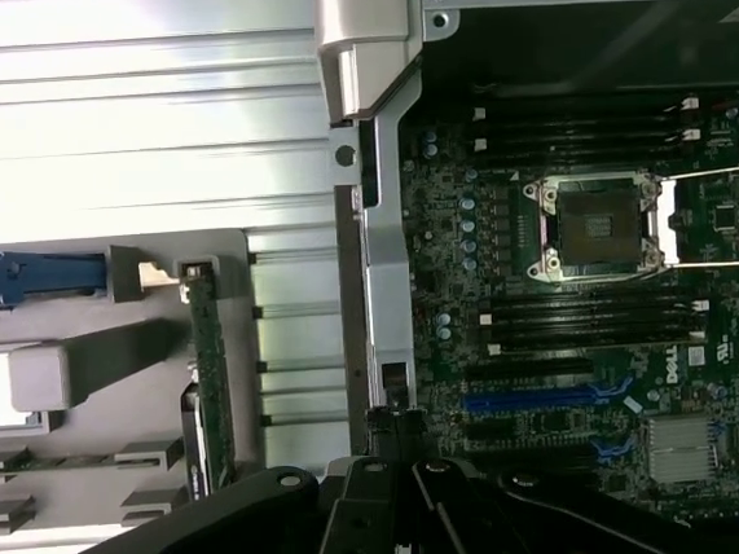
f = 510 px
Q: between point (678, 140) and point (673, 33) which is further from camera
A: I'd go with point (678, 140).
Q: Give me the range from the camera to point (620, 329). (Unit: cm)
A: It's 35.4 centimetres away.
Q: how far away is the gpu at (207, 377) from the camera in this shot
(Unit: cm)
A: It's roughly 30.0 centimetres from the lens.
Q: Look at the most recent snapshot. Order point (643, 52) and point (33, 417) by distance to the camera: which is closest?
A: Point (643, 52) is closer.
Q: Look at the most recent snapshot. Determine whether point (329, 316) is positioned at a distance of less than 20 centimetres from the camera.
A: No.
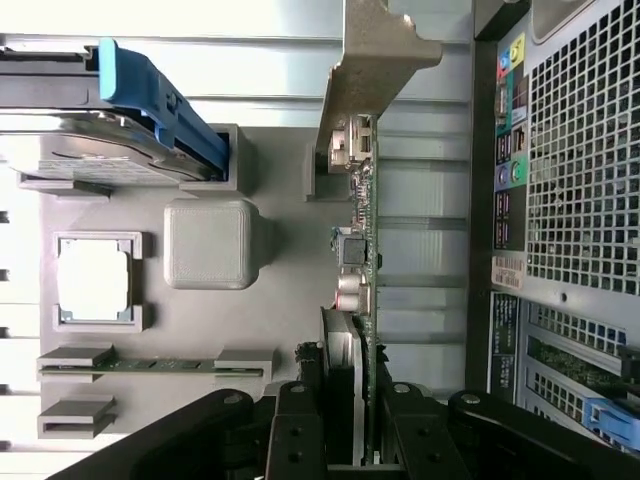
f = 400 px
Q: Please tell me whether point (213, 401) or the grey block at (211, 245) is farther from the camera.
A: The grey block at (211, 245) is further.
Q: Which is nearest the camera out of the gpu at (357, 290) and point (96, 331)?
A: Pretty sure it's the gpu at (357, 290).
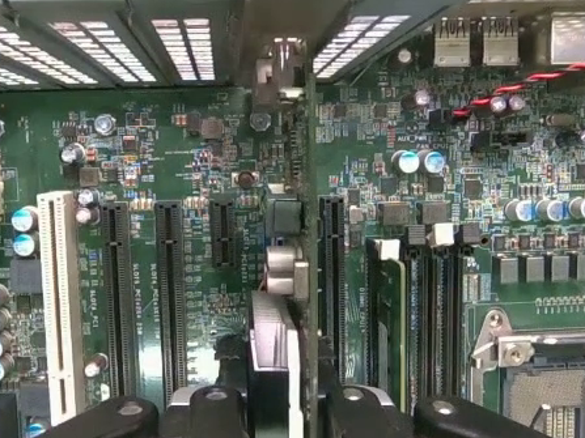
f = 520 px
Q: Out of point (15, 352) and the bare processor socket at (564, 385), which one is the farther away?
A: The bare processor socket at (564, 385) is the more distant one.
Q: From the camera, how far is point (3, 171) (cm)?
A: Its depth is about 18.4 centimetres.
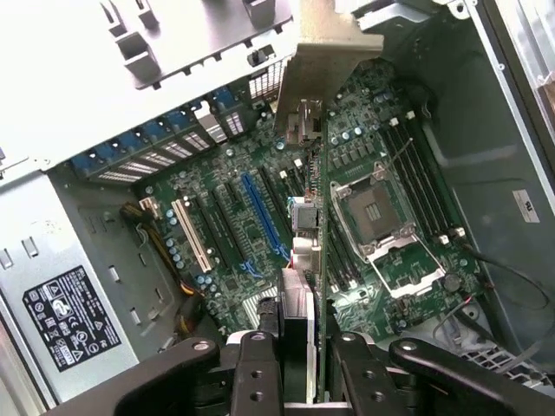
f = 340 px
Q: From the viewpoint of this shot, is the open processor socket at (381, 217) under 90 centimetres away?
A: Yes.
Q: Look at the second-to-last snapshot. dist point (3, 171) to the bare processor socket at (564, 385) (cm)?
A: Looks like 23.8 centimetres.
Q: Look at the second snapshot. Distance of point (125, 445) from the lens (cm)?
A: It's about 8.1 centimetres away.
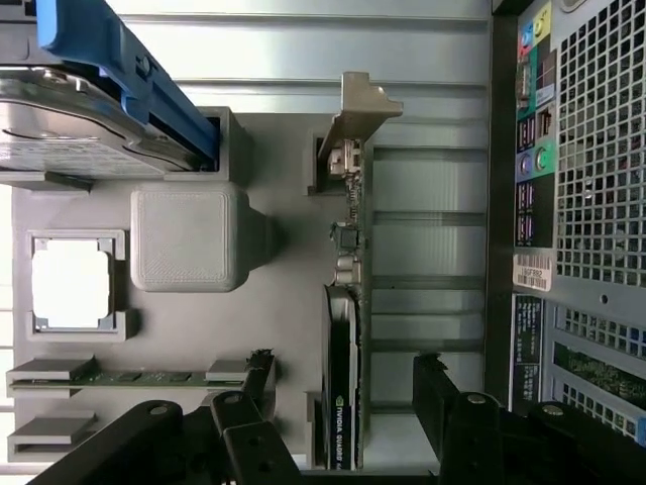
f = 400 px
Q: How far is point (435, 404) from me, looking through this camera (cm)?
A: About 11.7 centimetres.
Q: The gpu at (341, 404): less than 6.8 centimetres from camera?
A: No.
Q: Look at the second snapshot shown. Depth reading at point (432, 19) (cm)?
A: Maybe 26.3 centimetres.
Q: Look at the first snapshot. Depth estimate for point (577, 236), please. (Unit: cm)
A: Roughly 35.2 centimetres.
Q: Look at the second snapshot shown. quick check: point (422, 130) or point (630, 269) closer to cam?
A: Point (630, 269) is closer to the camera.
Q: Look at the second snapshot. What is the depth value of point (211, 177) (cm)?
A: Depth: 22.7 centimetres.
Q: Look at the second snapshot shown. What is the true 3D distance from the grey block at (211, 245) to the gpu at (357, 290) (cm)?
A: Around 5.5 centimetres, point to point.
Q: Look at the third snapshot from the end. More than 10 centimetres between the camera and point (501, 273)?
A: Yes.
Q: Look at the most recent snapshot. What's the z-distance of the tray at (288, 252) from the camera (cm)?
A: I'd estimate 24.1 centimetres.
